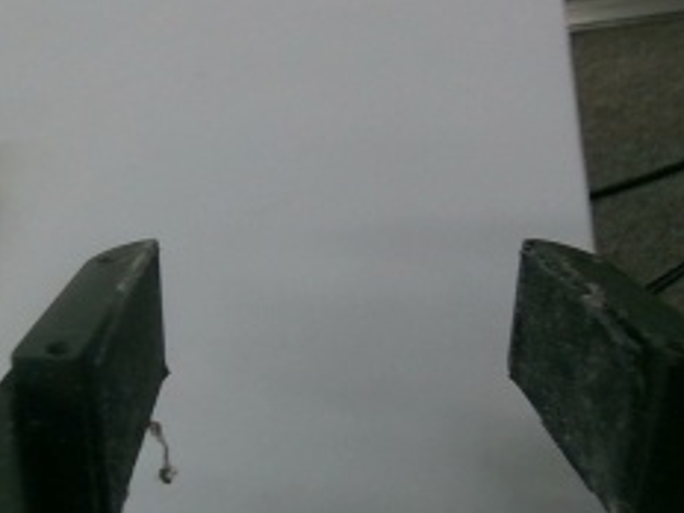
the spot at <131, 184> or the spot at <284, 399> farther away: The spot at <131, 184>
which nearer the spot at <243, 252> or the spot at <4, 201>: The spot at <243, 252>
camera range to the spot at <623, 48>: 44.7 inches
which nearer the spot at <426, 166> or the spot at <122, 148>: The spot at <426, 166>
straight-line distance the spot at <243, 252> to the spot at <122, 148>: 2.8 inches
